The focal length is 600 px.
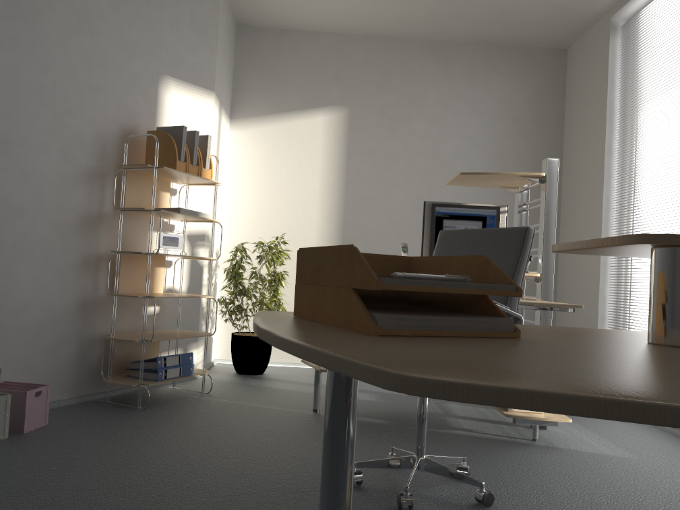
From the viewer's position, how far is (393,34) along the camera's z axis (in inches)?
209

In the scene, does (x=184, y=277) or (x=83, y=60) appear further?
(x=184, y=277)

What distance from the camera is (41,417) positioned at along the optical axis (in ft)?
9.46

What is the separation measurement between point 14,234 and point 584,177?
13.6 feet

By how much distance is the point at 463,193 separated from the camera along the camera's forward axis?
535cm

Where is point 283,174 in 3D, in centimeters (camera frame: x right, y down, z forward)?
(-50, -71, 529)

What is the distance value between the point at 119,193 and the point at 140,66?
2.72ft

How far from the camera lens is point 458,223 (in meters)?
3.70

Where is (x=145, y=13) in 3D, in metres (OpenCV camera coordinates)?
(-1.24, -1.54, 3.82)

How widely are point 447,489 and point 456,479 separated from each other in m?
0.12

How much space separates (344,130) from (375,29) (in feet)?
2.99

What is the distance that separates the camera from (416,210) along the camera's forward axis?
5.33 meters

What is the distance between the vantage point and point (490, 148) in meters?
5.37

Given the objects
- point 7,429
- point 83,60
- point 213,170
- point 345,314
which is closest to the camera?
point 345,314

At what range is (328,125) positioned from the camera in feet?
17.5

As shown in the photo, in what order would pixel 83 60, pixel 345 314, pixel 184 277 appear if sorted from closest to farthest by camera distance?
pixel 345 314 < pixel 83 60 < pixel 184 277

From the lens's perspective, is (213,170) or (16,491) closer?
(16,491)

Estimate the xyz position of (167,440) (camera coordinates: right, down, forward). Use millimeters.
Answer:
(-799, 861, 2767)

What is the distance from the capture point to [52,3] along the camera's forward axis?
3.19 meters

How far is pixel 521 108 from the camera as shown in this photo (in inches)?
212

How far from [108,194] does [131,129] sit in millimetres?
454

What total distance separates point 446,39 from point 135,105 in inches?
115

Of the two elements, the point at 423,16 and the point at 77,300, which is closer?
the point at 77,300
